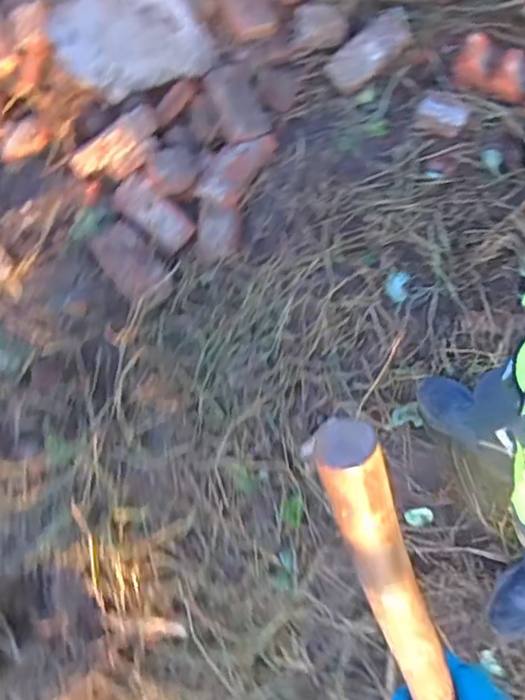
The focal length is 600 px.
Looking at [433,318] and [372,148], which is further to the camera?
[372,148]

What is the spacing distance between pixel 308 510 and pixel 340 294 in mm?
487

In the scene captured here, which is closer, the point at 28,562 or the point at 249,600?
the point at 249,600

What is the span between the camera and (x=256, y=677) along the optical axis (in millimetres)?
1319

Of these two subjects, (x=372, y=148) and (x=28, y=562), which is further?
(x=372, y=148)

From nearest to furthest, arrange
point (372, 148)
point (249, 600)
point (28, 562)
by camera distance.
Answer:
point (249, 600), point (28, 562), point (372, 148)

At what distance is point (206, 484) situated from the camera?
4.591 feet

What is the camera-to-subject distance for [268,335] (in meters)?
1.491

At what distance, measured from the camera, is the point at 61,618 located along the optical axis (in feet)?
4.569

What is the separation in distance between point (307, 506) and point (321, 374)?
285 mm

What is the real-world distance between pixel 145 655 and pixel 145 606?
92 millimetres

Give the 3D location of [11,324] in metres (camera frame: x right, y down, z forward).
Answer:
(-0.630, -0.073, 1.555)

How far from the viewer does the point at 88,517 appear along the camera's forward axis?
1403 mm

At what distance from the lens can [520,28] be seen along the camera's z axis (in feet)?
5.044

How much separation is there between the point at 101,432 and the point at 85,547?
9.98 inches

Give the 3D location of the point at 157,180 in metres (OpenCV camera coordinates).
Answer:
(-0.283, -0.461, 1.584)

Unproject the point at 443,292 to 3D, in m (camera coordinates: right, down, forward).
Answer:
(0.432, -0.140, 1.399)

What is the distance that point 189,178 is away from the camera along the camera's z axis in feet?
5.350

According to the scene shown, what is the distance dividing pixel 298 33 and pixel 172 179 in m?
0.570

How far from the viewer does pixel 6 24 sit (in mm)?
1600

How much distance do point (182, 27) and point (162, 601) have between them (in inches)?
56.70

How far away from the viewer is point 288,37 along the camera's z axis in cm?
162.7

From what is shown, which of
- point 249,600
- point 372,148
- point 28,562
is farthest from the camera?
point 372,148
